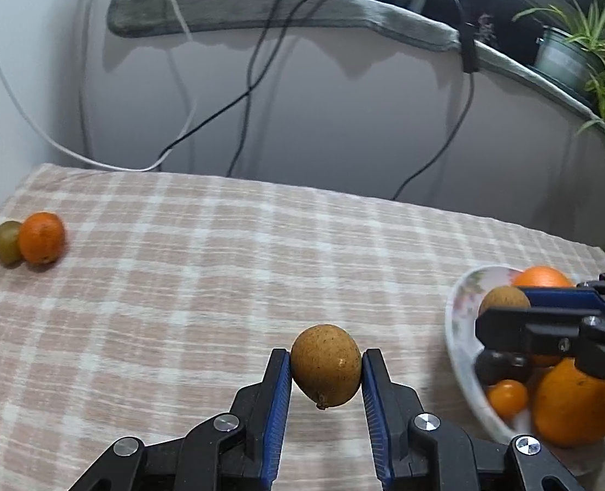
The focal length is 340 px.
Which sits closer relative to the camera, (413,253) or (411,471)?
(411,471)

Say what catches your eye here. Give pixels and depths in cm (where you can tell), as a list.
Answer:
- small orange [40,238]: 17.6 cm
- greenish fruit [7,243]

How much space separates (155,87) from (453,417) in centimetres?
46.2

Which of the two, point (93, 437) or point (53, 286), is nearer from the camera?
point (93, 437)

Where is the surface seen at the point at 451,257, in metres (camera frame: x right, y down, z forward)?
(0.137, 0.009, 0.289)

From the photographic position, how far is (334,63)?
37.1 cm

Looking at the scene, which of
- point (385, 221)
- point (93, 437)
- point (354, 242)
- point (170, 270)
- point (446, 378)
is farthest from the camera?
point (385, 221)

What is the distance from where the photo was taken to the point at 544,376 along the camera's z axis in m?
0.18

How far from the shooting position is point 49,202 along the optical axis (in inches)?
9.32

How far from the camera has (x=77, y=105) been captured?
1.154ft

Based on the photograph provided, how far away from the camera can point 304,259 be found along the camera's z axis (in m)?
0.25

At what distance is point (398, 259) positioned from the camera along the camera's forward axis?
0.27m

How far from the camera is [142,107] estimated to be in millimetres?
382

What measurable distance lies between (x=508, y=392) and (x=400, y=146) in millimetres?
377

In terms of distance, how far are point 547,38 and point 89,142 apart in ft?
2.60

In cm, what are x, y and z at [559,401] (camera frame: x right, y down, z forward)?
(14.8, 8.8, 13.6)

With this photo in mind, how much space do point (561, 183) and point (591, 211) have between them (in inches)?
6.62

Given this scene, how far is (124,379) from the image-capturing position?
0.15m
